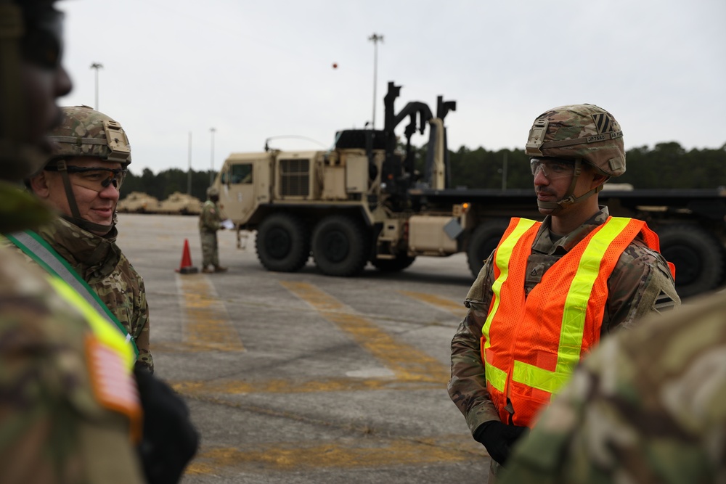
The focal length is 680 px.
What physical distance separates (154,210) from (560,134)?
184 feet

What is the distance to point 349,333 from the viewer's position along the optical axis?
767 cm

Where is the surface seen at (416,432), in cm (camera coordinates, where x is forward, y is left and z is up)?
(451, -35, -127)

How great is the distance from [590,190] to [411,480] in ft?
6.73

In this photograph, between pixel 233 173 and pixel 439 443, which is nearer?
pixel 439 443

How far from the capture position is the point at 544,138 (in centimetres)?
242

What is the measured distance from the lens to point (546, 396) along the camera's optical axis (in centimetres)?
209

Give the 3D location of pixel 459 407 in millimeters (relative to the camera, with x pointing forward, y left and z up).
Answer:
(2312, -327, -563)

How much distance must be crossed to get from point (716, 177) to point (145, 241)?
37319mm

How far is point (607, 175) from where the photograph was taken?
2447 mm

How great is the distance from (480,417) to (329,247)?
1137 centimetres

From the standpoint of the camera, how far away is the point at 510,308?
2.24 m

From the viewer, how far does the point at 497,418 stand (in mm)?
2184

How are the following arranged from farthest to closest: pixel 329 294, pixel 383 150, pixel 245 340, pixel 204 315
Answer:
pixel 383 150, pixel 329 294, pixel 204 315, pixel 245 340

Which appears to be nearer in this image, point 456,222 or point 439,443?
point 439,443

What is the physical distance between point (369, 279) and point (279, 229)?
7.32 feet

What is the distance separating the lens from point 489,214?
1265cm

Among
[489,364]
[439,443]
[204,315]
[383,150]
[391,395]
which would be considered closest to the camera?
[489,364]

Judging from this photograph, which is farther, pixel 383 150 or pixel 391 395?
pixel 383 150

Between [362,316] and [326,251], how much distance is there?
15.9 feet

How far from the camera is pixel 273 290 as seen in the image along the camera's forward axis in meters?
11.1

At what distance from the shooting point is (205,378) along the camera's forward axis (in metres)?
5.67

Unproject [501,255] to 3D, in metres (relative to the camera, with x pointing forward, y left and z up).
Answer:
(2.40, -0.49, -0.05)
